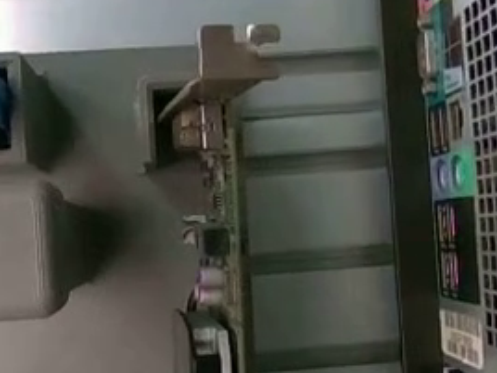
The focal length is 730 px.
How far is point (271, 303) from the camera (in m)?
0.296
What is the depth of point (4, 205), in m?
0.148
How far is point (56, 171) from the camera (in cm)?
28.9
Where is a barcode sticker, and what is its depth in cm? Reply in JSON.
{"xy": [460, 329], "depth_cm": 25.9}
